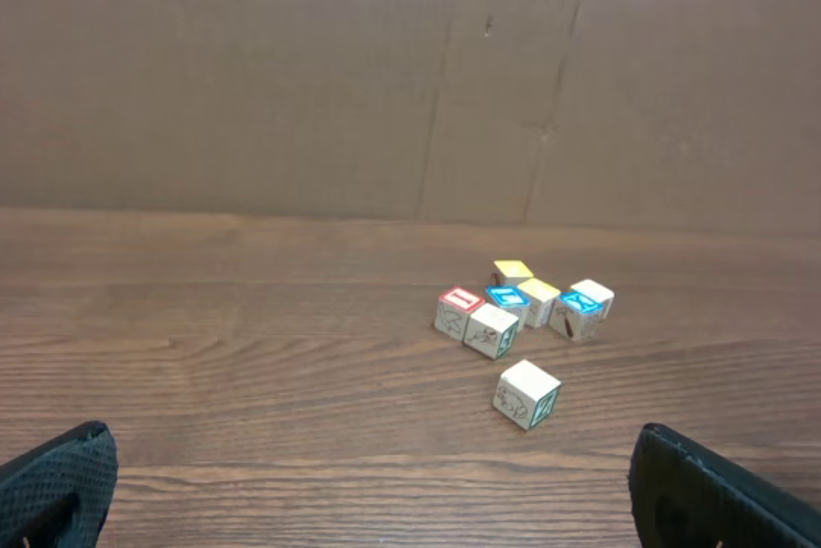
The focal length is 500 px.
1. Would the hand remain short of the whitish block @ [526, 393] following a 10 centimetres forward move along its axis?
Yes.
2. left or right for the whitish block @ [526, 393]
Going by the photo, right.
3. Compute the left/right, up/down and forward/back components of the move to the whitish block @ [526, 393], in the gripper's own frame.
Shift 10.8 centimetres right, 14.2 centimetres down and 18.9 centimetres forward.
